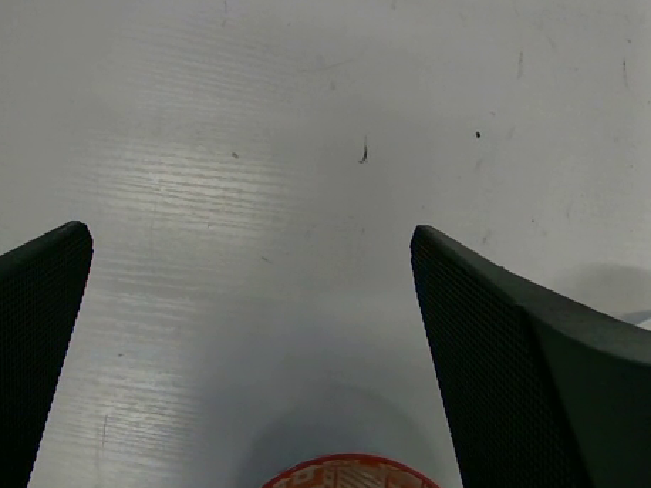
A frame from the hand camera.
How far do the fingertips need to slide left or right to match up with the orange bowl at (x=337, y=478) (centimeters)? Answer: Right by 3.3 cm
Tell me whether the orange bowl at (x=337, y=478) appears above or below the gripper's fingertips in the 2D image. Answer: Below
